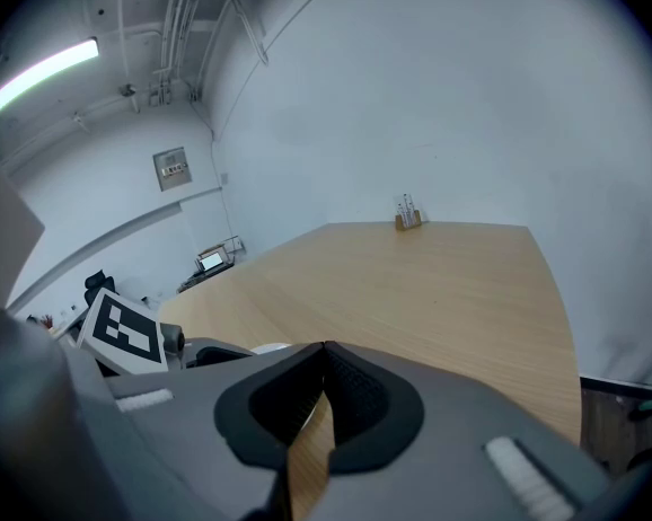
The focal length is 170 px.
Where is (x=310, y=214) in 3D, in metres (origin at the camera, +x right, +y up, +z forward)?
(-0.099, 0.298, 1.088)

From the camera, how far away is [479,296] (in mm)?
215

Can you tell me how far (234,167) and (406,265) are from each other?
1.985 metres

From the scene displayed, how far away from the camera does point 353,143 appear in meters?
0.665

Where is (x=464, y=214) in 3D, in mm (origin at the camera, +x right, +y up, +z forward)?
(485, 162, 492)

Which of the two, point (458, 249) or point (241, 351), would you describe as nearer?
point (241, 351)

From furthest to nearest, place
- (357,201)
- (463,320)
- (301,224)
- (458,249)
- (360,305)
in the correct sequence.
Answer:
(301,224), (357,201), (458,249), (360,305), (463,320)

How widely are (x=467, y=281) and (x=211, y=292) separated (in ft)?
2.332

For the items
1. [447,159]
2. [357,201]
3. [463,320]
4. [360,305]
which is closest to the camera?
[463,320]

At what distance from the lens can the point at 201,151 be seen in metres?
1.698

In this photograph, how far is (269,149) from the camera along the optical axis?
1077 millimetres

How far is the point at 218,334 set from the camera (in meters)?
0.316

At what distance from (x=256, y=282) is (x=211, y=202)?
2.141 metres

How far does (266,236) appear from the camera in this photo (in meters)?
1.687

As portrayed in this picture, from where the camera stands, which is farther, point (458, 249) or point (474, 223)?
point (474, 223)

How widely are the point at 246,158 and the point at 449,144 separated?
61.45 inches

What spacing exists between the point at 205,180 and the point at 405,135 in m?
2.355

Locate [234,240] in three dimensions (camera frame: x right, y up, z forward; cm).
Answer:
(-128.9, 27.8, 222.6)

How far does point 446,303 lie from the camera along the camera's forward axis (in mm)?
231

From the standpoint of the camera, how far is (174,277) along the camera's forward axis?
1839 mm

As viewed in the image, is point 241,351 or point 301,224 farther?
point 301,224

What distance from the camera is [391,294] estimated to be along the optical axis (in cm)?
29.5

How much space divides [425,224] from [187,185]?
2530 mm
